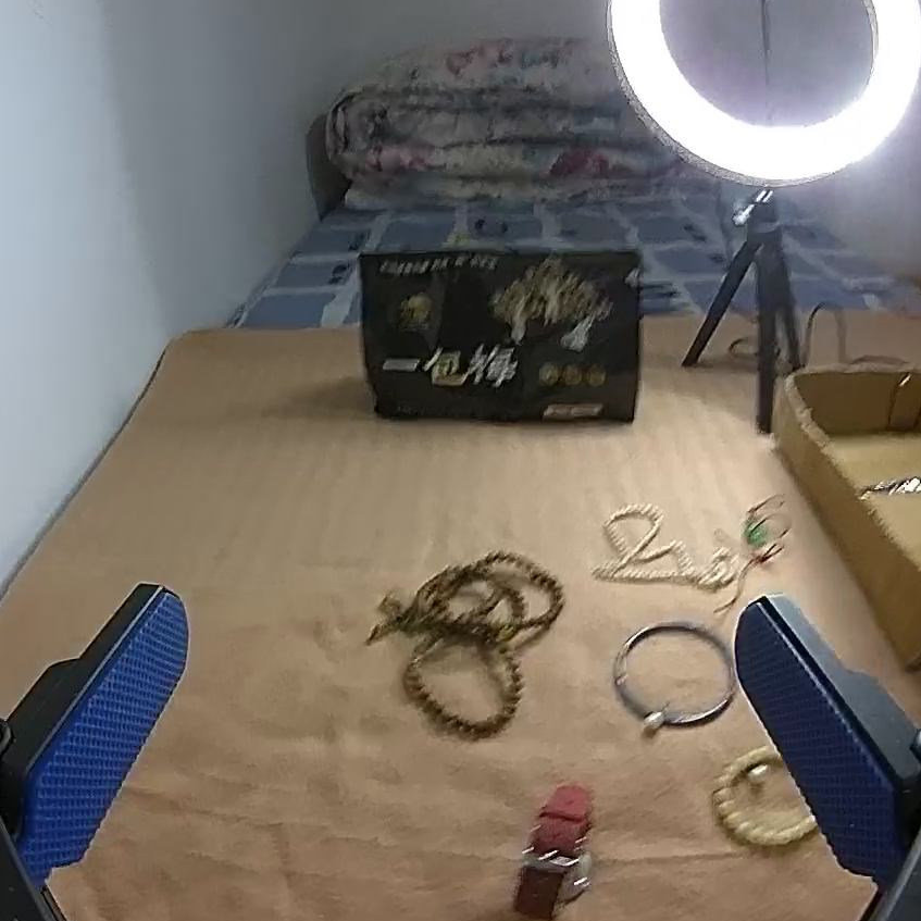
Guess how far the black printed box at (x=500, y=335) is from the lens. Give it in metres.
0.549 m, roughly.
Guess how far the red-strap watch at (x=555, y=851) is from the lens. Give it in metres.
0.215 m, roughly.
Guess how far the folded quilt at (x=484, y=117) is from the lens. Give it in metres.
1.186 m, roughly.
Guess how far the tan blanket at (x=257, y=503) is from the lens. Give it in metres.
0.486 m, roughly.
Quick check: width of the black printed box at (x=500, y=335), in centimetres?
14.8 cm
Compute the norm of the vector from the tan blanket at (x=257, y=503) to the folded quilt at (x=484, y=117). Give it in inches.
Roughly 37.6 in.
